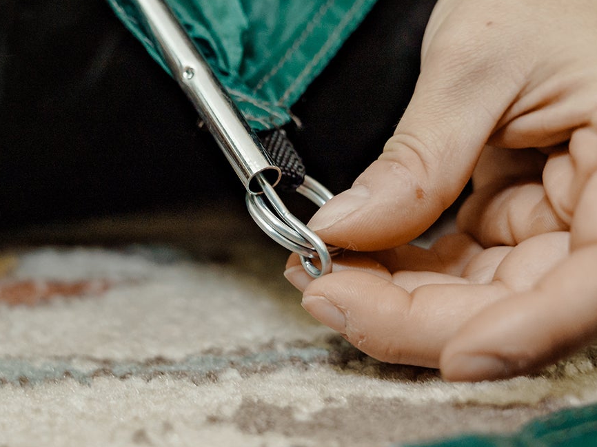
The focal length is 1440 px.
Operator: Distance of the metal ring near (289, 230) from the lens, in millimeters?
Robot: 387 millimeters
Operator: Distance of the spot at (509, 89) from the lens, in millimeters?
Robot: 375 millimeters
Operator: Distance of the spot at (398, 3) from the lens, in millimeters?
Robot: 437 millimeters
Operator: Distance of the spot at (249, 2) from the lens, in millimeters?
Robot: 437 millimeters
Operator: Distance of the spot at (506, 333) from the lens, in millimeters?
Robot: 333 millimeters
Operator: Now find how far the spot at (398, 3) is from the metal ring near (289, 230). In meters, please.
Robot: 0.092 meters
